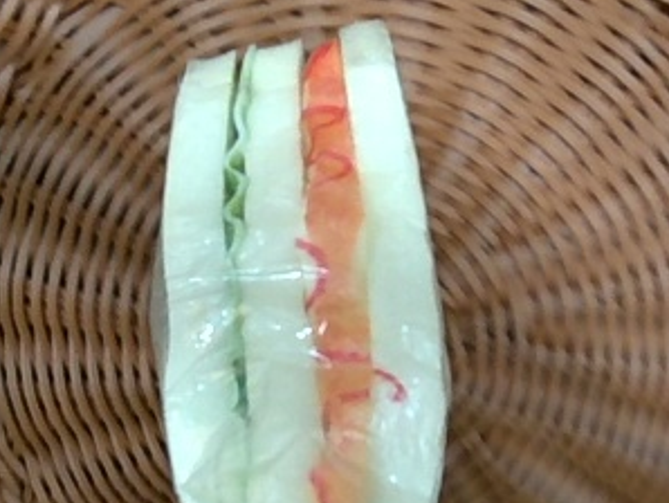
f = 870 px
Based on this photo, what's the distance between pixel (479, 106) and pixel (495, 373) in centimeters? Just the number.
7.0

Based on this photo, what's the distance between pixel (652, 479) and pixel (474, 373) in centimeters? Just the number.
5.7

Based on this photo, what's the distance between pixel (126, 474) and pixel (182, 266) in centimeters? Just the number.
11.5

